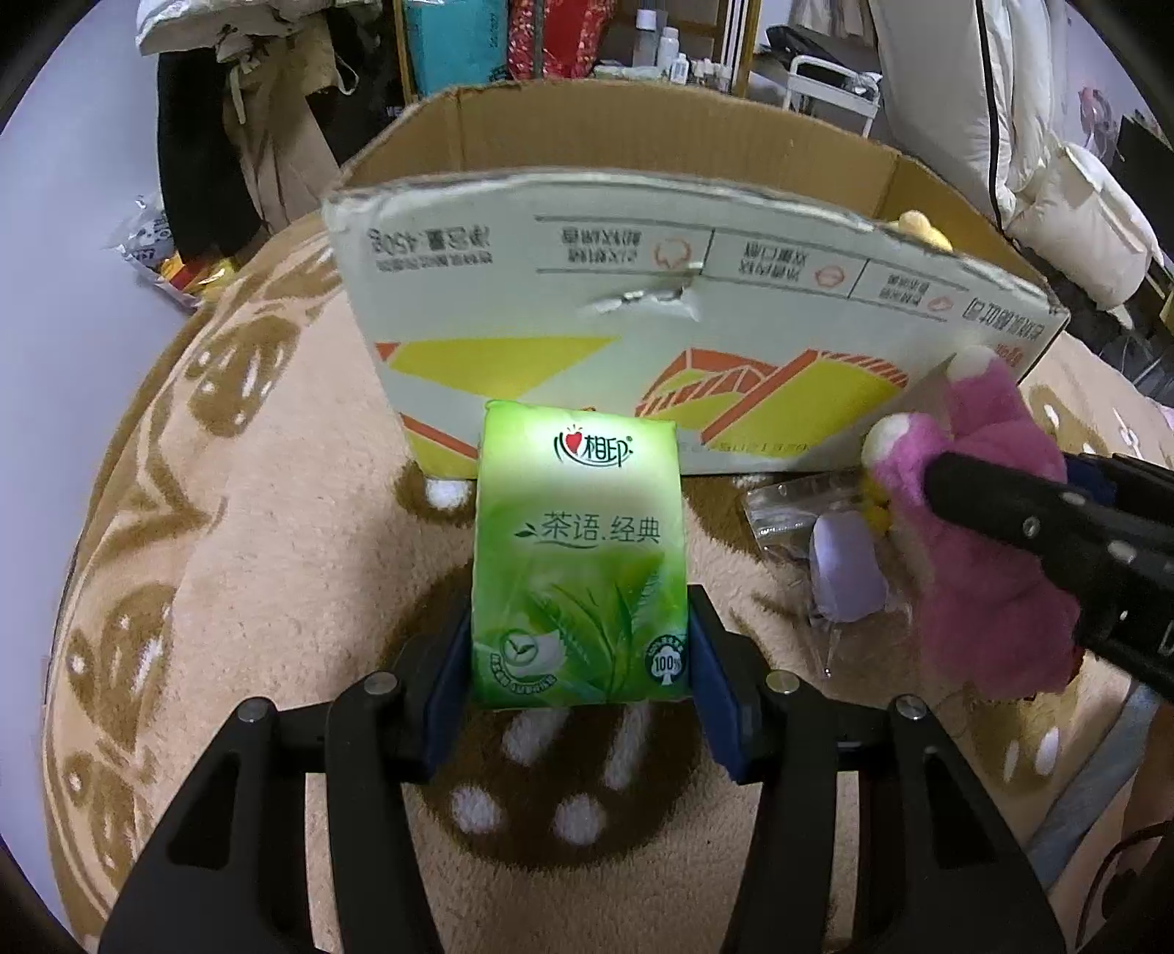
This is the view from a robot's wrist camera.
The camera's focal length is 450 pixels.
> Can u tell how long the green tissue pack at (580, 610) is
69 millimeters.
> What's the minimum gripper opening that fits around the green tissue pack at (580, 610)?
49 millimeters.
